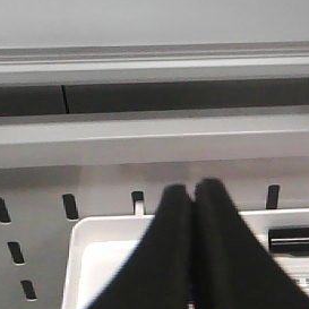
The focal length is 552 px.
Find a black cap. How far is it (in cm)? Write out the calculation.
Location: (294, 241)
Opposite edges: (295, 227), (295, 256)
Size in pixels = 256 - 227 = 29 px
Physical size ≈ 1.8 cm
Depth = focal length * physical size / size in pixels = 552 * 1.8 / 29 = 34.3 cm
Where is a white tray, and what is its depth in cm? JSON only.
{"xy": [93, 261], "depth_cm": 32.4}
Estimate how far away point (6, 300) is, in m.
0.38
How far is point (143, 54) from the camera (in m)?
0.26
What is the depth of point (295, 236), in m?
0.34
